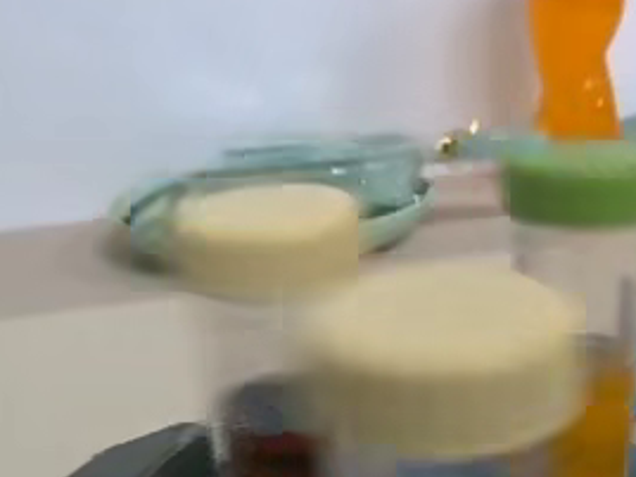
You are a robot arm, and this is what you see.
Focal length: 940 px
**Compute the depth of the spot at pixel [304, 79] in camera coordinates. I need it in centimeters.**
65.2

**When you look at this photo, can you tell me which of the two, the spot at pixel [257, 200] or the spot at pixel [575, 105], is positioned farther away from the camera that took it?**
spot at pixel [575, 105]

**Is the spot at pixel [487, 98] in excess of 30 cm from the lens? (yes/no)**
yes

